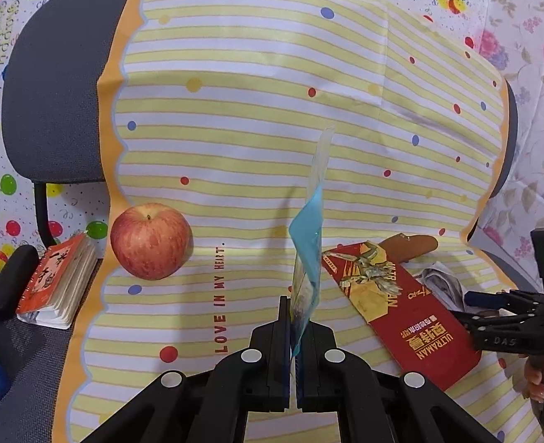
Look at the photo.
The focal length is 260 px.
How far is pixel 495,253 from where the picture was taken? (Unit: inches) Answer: 19.6 in
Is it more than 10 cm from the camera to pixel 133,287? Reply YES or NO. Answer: YES
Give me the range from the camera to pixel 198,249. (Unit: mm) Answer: 286 mm
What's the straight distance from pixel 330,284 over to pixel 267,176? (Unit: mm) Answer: 128 mm
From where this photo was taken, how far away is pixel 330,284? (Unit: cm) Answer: 25.0 cm
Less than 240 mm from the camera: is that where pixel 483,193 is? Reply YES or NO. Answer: NO
